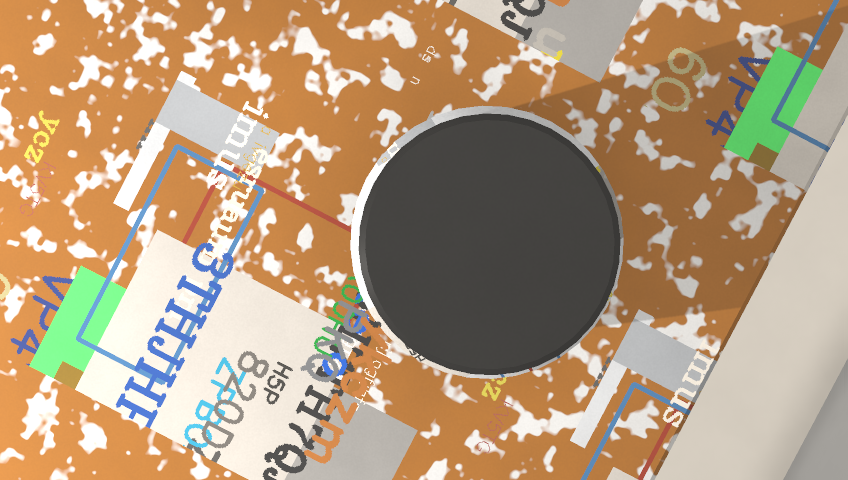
### Report the depth value at the jar at (486,242). Give it in cm.
42.6

### Which of the two, the surface at (278,208) or the surface at (411,226), is further from the camera?
surface at (278,208)

### please estimate depth for the surface at (562,238)
Give it in cm.
42.6

